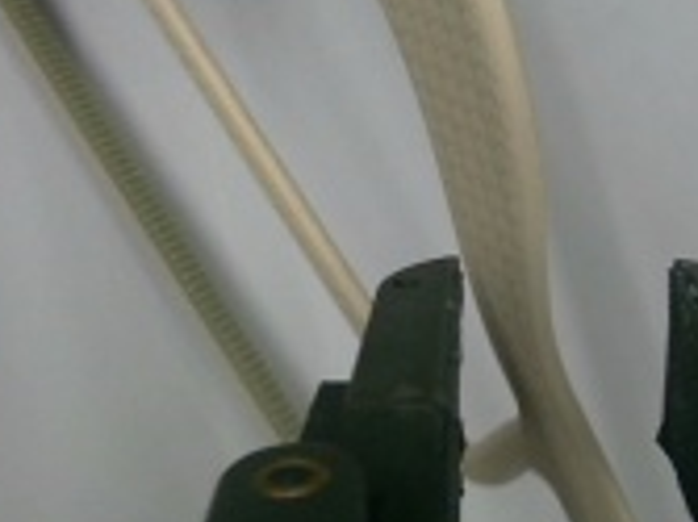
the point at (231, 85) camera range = 216 mm.
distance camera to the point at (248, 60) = 218 mm.
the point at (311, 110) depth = 214 mm.
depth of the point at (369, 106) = 213 mm.
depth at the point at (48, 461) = 197 mm.
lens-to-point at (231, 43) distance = 219 mm.
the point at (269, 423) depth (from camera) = 195 mm.
